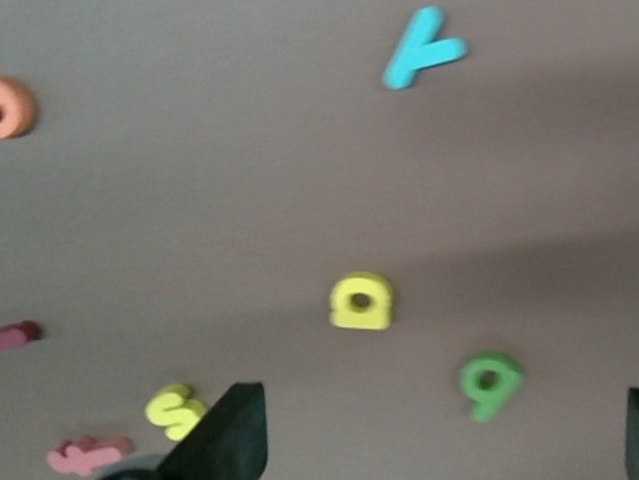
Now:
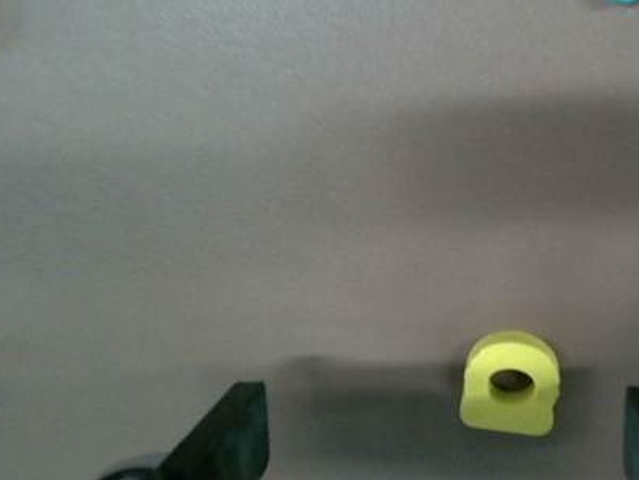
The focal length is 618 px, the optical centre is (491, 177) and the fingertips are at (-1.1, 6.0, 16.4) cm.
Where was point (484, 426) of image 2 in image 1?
[347, 326]
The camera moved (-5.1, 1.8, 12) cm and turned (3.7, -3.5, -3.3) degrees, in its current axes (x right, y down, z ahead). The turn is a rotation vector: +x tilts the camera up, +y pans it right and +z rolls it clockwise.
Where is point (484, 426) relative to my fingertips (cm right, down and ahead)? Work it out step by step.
In image 1: (347, 326)
Lens distortion: small
Without the rotation = (347, 326) rotated by (-3.7, 3.5, 3.3) degrees = (375, 359)
Shift in x = 375 − 484 = -109 px
Pixels from centre = 375 − 491 = -116 px
Depth = (focal length × move right − pixels from centre × move ahead) ÷ shift = (618 × (-5.1) − (-116) × 12) ÷ (-109) = (-3151.8 − (-1392)) ÷ (-109) = -1759.8 ÷ (-109) = 16.1 cm
Right of the camera = (x − centre x) × depth ÷ focal length = (484 − 491) × 16.1 ÷ 618 = -0.2 cm
Down from the camera = (y − centre y) × depth ÷ focal length = (426 − 177) × 16.1 ÷ 618 = 6.5 cm
Offset = (right, down, depth) − fingertips = (-0.2, 6.5, 16.1) − (-1.1, 6.0, 16.4) = (0.9, 0.5, -0.3) cm
Between the fingers? yes
